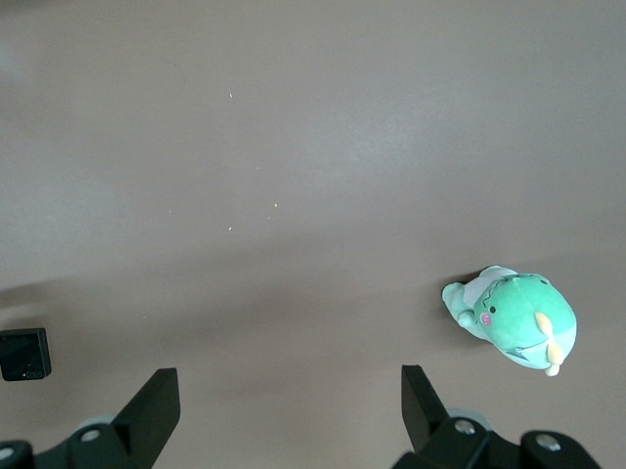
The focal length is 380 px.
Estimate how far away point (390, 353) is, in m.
0.615
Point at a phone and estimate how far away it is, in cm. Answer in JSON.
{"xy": [24, 355], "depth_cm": 61.4}
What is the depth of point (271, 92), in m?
0.564
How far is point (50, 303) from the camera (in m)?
0.616
